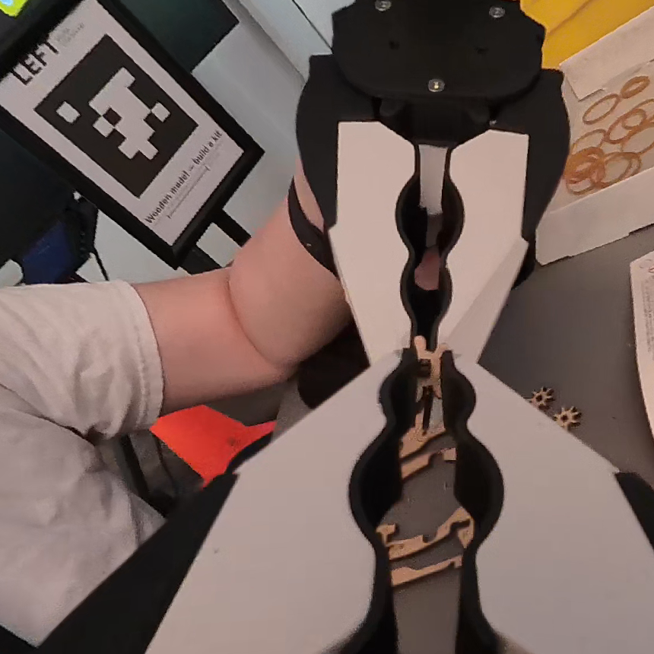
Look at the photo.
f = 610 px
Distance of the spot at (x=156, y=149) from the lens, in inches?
38

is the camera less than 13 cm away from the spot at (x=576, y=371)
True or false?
false

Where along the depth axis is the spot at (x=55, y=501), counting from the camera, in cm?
43

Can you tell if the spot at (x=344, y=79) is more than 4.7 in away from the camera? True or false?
true

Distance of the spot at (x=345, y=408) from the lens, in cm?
11

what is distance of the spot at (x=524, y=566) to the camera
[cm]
7

